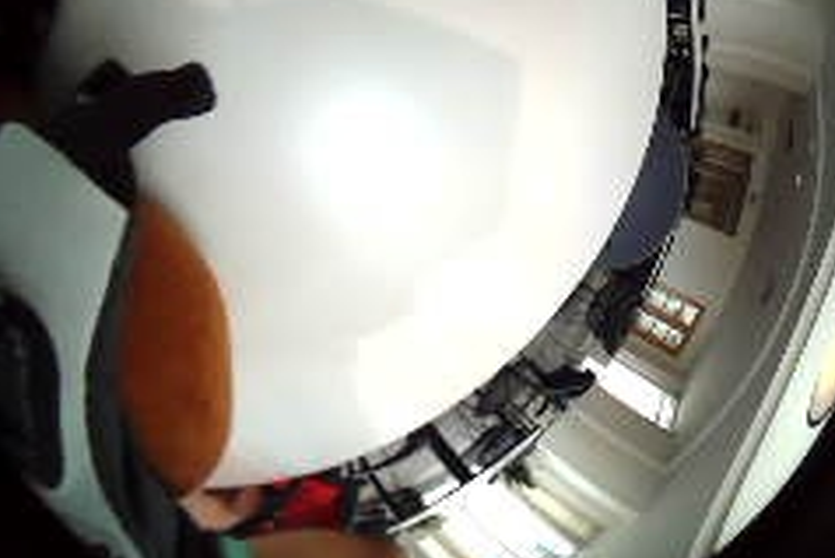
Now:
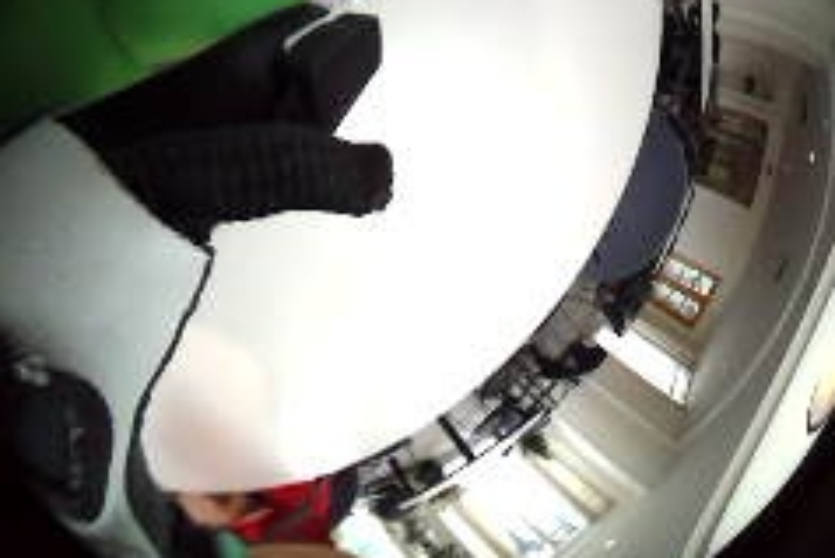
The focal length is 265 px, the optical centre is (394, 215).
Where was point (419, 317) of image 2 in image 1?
[537, 151]
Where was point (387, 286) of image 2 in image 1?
[523, 95]
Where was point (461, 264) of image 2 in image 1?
[564, 112]
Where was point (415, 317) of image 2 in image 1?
[535, 149]
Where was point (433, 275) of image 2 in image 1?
[549, 108]
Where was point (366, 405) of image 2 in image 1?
[473, 274]
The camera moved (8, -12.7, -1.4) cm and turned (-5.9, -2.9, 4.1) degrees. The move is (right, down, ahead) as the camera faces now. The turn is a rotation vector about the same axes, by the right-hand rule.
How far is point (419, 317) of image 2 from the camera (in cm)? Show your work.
Same point in image 1: (537, 151)
Lens distortion: too large to triangulate
Depth ≈ 15.9 cm
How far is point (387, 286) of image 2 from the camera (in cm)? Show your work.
Same point in image 1: (523, 95)
Lens distortion: too large to triangulate
Depth ≈ 13.9 cm
